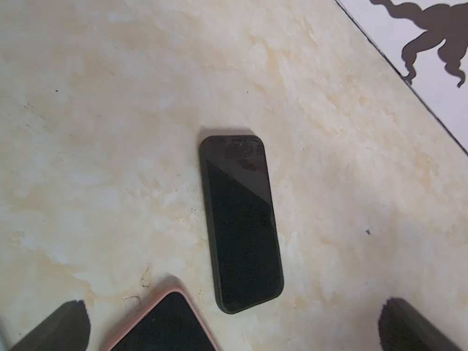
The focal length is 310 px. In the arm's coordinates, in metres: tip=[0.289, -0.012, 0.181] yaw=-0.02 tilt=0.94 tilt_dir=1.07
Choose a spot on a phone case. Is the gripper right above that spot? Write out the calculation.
Phone case: at (172, 287)
Going straight down, the gripper lands at: (104, 284)
Gap right in the image ≈ 0.055 m
Gap up in the image ≈ -0.005 m
Image right, in the arm's axes = (cos(yaw), sin(yaw)) = (cos(-0.02), sin(-0.02)) = (1.000, -0.020)
Image up, in the arm's axes = (-sin(yaw), cos(yaw)) = (0.020, 1.000)
Move = gap right · image right + gap up · image up = 0.055 · (1.000, -0.020) + (-0.005) · (0.020, 1.000) = (0.055, -0.006) m
Target = tip + move = (0.289, -0.012) + (0.055, -0.006) = (0.344, -0.018) m
Distance to move = √(0.055² + (-0.006)²) = 0.055 m
Lined up (within 0.02 m)? 0.055 ≥ 0.02, so no
